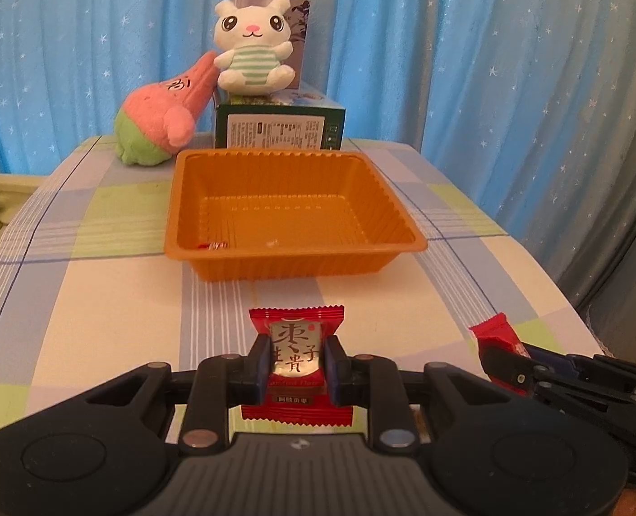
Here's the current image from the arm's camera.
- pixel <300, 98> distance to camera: 51.6 cm
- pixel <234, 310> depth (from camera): 33.0 cm
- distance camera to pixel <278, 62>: 46.7 cm
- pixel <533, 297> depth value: 42.3 cm
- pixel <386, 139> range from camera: 86.8 cm
